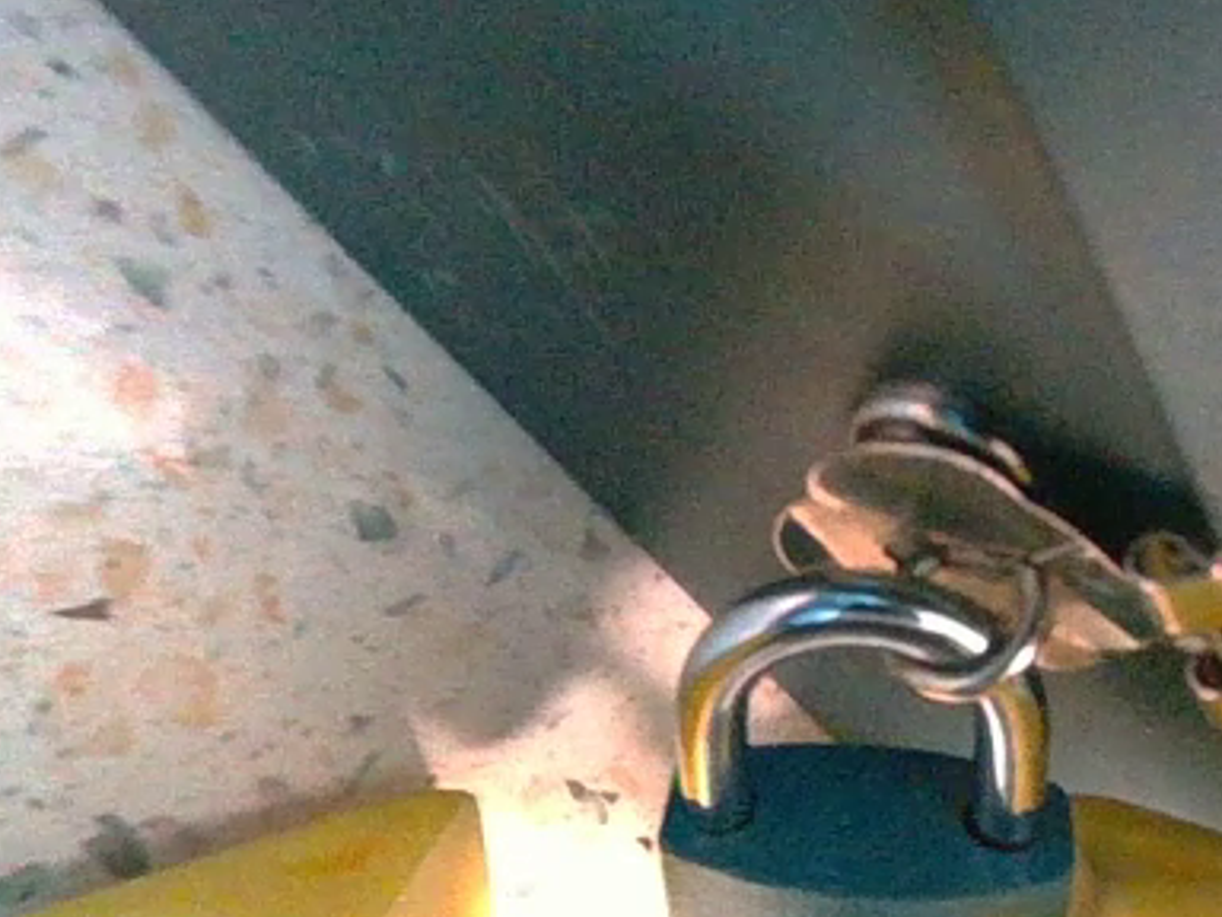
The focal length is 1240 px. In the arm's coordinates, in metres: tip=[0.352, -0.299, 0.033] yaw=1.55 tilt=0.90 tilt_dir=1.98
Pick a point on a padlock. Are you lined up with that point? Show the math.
Padlock: at (863, 867)
Where the gripper would land, going straight down: (573, 775)
Gap right in the image ≈ -0.008 m (as if seen from straight overhead; perspective puts the point's pixel right of the landing spot)
Gap up in the image ≈ 0.008 m (as if seen from straight overhead; perspective puts the point's pixel below the landing spot)
Image right, in the arm's axes = (cos(yaw), sin(yaw)) = (cos(1.55), sin(1.55)) = (0.021, 1.000)
Image up, in the arm's axes = (-sin(yaw), cos(yaw)) = (-1.000, 0.021)
Move = gap right * image right + gap up * image up = -0.008 * (0.021, 1.000) + 0.008 * (-1.000, 0.021) = (-0.008, -0.008) m
Goal = tip + move = (0.352, -0.299) + (-0.008, -0.008) = (0.344, -0.307) m
Length of the move = sqrt((-0.008)^2 + (-0.008)^2) = 0.011 m
Lined up (within 0.02 m)? 0.011 < 0.02, so yes
